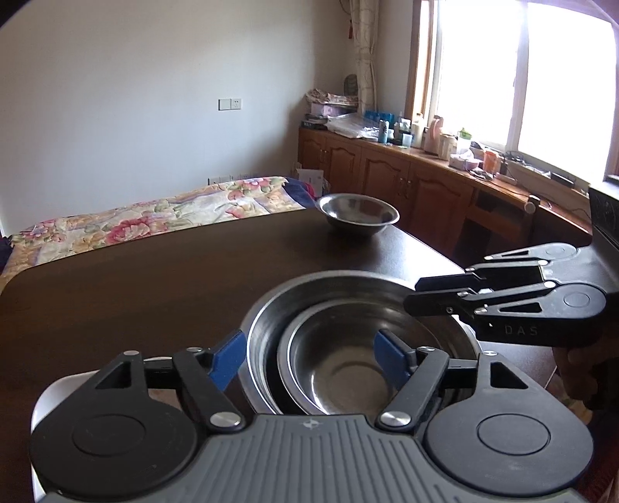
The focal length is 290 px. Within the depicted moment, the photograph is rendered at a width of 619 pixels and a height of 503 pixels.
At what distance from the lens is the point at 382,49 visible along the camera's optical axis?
163.8 centimetres

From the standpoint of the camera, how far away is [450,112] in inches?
62.05

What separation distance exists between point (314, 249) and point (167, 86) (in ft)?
6.234

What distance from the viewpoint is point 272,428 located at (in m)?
0.058

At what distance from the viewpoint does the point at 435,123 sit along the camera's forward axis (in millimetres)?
1375

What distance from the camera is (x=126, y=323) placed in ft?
0.816

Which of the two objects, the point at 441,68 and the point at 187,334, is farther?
the point at 441,68

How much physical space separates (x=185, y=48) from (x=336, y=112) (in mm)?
1224

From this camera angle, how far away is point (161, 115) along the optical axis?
1565 millimetres

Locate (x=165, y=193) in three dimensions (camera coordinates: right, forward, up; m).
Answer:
(-1.097, 1.875, 0.566)

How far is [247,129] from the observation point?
1.961 m

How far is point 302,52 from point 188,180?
1353 mm

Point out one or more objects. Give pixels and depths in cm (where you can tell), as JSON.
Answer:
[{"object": "large steel bowl", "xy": [262, 320]}, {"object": "dark wooden table", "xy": [155, 289], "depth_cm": 29.8}, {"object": "smaller steel bowl", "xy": [339, 372], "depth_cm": 21.0}, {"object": "floral cover", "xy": [155, 216], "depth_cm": 108.3}]

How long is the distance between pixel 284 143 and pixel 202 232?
200.9cm

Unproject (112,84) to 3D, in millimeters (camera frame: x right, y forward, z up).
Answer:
(-1323, 1241, 1221)

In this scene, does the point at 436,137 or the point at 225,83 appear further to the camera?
the point at 225,83

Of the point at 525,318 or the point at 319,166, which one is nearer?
the point at 525,318

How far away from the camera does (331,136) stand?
1.874 meters
